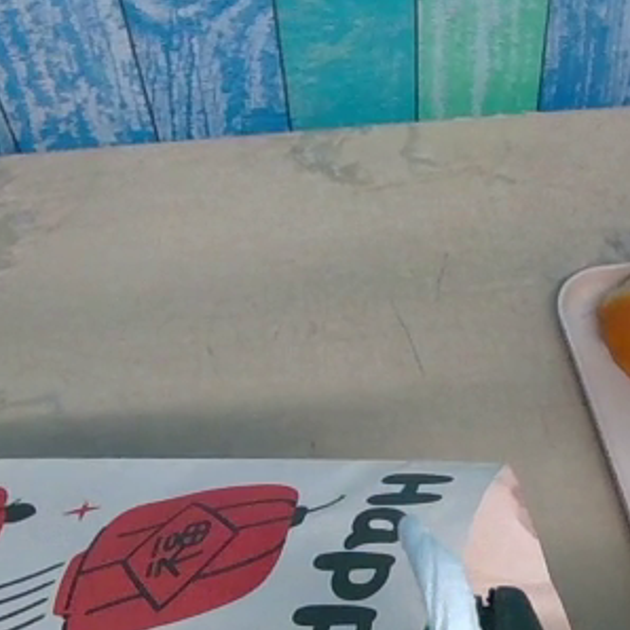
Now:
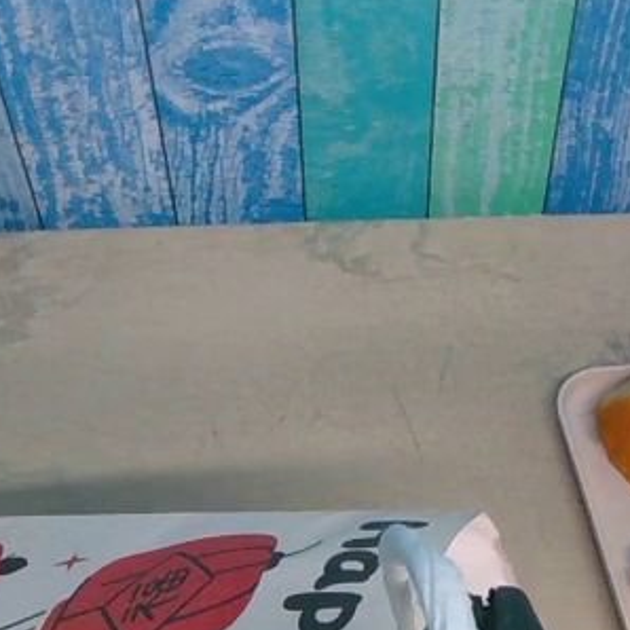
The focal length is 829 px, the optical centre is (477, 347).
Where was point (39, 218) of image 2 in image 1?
[14, 141]
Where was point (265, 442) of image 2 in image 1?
[261, 359]
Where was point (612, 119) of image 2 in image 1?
[605, 5]
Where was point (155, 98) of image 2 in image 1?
[122, 5]
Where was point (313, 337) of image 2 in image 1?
[305, 249]
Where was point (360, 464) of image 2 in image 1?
[359, 375]
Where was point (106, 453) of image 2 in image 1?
[101, 377]
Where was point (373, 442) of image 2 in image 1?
[371, 354]
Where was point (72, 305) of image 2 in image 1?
[56, 229]
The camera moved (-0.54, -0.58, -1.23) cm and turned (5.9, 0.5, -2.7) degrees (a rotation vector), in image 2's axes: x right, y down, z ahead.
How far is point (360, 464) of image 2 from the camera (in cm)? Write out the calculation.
In image 1: (359, 375)
Lens distortion: small
Corrected for the turn = (359, 375) rotated by (-5.9, -0.5, 2.7) degrees = (347, 455)
Disparity in x = 347 - 360 = -13 px
Pixels from centre = 347 - 477 = -130 px
Depth = (focal length * move right - pixels from centre * move ahead) / disparity = (829 * (-0.54) - (-130) * (-1.23)) / (-13) = (-447.66 - 159.9) / (-13) = -607.56 / (-13) = 46.7 cm
